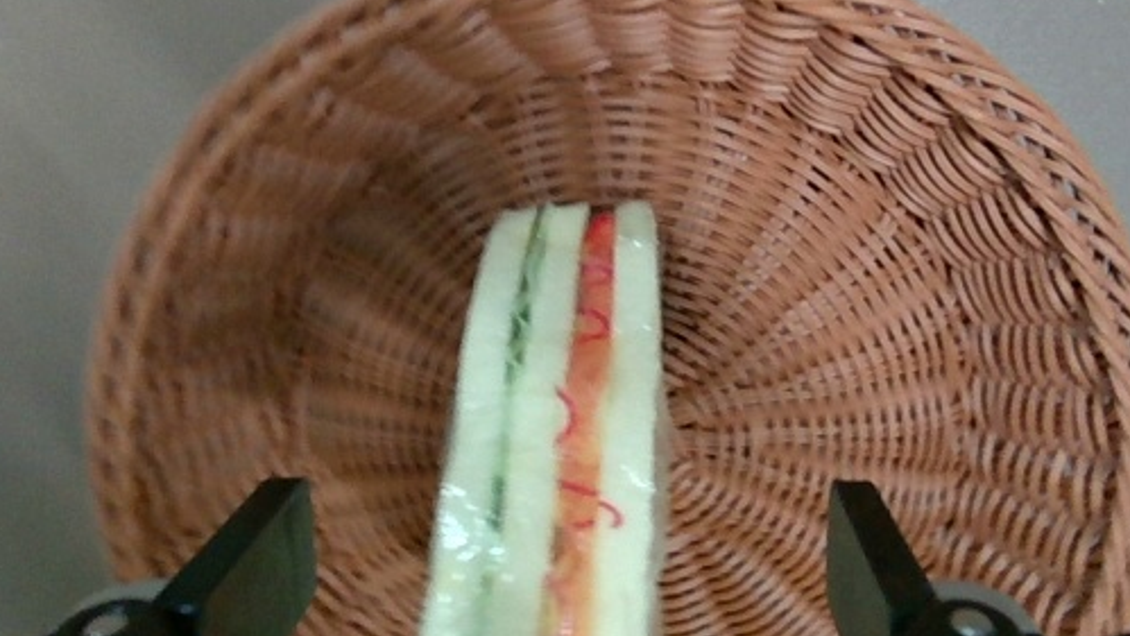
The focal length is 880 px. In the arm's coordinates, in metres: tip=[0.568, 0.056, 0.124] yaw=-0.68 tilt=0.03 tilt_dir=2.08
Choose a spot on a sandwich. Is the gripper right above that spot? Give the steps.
Sandwich: pixel (558, 431)
Spot straight below the gripper: (596, 396)
Gap right in the picture: about -0.009 m
Gap up in the picture: about -0.007 m
Picture right, in the arm's axes = (cos(yaw), sin(yaw)) = (cos(-0.68), sin(-0.68)) = (0.778, -0.629)
Picture up, in the arm's axes = (-sin(yaw), cos(yaw)) = (0.629, 0.778)
Move = gap right * picture right + gap up * picture up = -0.009 * (0.778, -0.629) + (-0.007) * (0.629, 0.778) = (-0.011, 0.000) m
Target = tip + move = (0.568, 0.056) + (-0.011, 0.000) = (0.557, 0.056) m
Length of the move = sqrt((-0.011)^2 + 0.000^2) = 0.011 m
Lined up (within 0.02 m)? 0.011 < 0.02, so yes
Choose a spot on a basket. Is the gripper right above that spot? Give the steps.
Basket: pixel (886, 134)
Spot straight below the gripper: (596, 396)
Gap right in the picture: about 0.080 m
Gap up in the picture: about 0.060 m
Picture right, in the arm's axes = (cos(yaw), sin(yaw)) = (cos(-0.68), sin(-0.68)) = (0.778, -0.629)
Picture up, in the arm's axes = (-sin(yaw), cos(yaw)) = (0.629, 0.778)
Move = gap right * picture right + gap up * picture up = 0.080 * (0.778, -0.629) + 0.060 * (0.629, 0.778) = (0.100, -0.004) m
Target = tip + move = (0.568, 0.056) + (0.100, -0.004) = (0.668, 0.052) m
Length of the move = sqrt(0.100^2 + (-0.004)^2) = 0.100 m
Lined up (within 0.02 m)? 0.100 >= 0.02, so no
